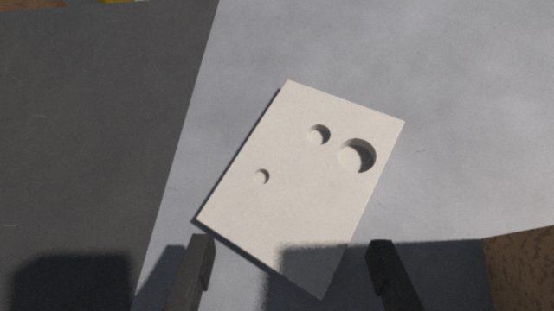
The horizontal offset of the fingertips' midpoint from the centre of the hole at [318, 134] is 7.3 centimetres.
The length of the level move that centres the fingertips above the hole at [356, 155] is 6.8 centimetres.
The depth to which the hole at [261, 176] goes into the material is 0.4 centimetres.
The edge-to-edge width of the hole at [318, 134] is 1.6 centimetres.
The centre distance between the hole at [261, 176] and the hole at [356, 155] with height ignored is 6.2 centimetres.
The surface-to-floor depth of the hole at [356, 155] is 1.0 centimetres.
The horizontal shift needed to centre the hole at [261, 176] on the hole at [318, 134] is 4.7 centimetres.
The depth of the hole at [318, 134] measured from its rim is 0.7 centimetres.
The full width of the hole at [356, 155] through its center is 2.4 centimetres.
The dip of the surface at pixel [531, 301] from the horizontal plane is 90 deg.
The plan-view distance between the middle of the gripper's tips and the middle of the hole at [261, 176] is 4.8 centimetres.
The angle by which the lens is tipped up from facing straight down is 25 deg.
